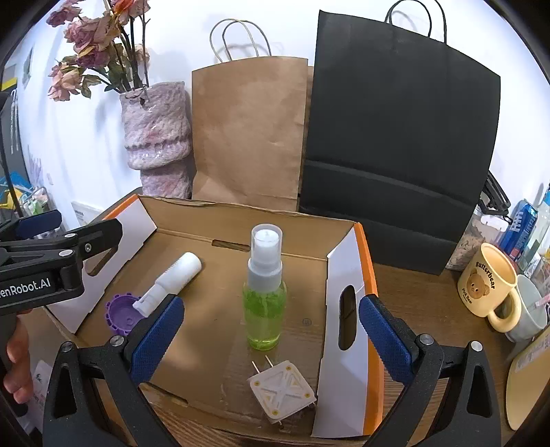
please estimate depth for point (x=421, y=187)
207 millimetres
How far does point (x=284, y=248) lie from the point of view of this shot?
279 millimetres
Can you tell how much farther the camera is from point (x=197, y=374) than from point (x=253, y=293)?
21 millimetres
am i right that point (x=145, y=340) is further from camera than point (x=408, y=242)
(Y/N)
N
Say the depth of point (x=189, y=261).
230 millimetres
